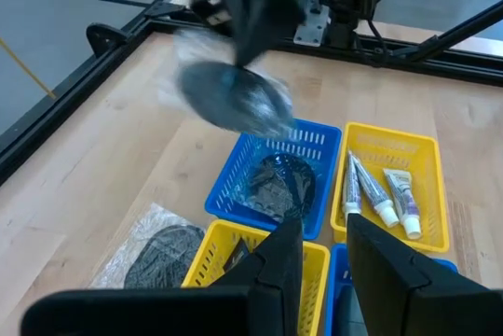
> you're the gripper. is the yellow tray at 428,148 less than 20 inches from your fingertips? True or false?
true
